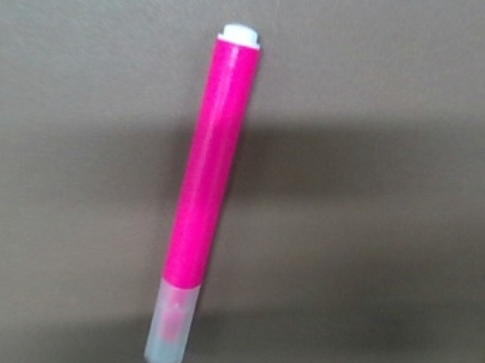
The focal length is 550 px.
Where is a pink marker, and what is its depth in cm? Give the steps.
Location: (203, 196)
Edges: (180, 193), (223, 202)
Span in the image = √((223 − 180)² + (202 − 193)²) = 44 px
Actual span ≈ 1.6 cm
Depth = focal length × actual span / span in the image = 550 × 1.6 / 44 = 20.0 cm
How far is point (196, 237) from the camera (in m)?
0.198
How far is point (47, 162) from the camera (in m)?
0.197
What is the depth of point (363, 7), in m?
0.190
